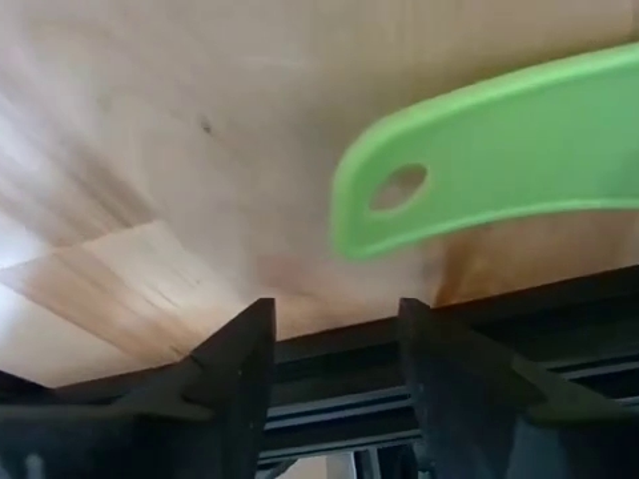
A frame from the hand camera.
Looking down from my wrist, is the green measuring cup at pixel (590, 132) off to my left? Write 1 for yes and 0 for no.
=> 0
